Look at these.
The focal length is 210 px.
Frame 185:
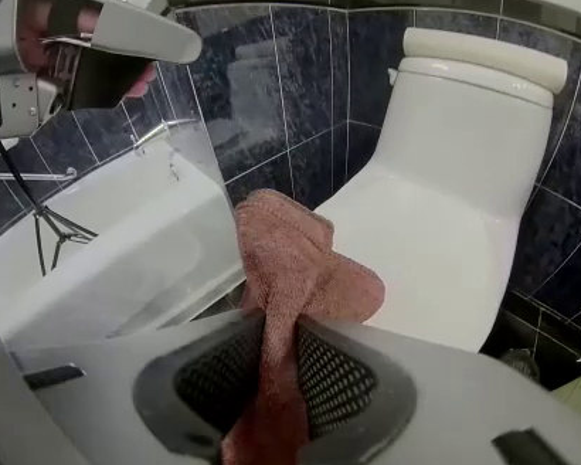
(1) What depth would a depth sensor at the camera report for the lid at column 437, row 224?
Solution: 38.0 cm or so.
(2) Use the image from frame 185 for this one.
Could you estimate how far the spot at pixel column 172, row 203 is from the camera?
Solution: Roughly 52.9 cm from the viewpoint.
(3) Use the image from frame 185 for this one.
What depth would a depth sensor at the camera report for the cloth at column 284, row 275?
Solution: 11.4 cm or so.
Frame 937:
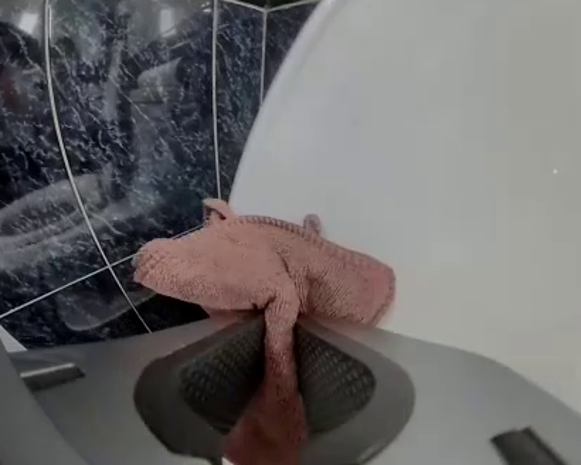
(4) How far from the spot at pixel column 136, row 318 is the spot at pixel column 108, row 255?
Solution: approx 16.9 cm
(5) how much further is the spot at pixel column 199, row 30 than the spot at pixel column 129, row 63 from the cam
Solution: 3.4 cm.
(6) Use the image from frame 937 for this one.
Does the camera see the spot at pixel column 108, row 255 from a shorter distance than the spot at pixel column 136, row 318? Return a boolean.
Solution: True
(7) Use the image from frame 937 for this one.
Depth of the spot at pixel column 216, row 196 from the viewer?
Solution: 39.7 cm or so.
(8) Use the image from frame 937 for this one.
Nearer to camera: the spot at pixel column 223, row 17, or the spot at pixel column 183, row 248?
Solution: The closer one is the spot at pixel column 183, row 248.
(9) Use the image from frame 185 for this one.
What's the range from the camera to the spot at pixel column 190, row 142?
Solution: About 54.4 cm.
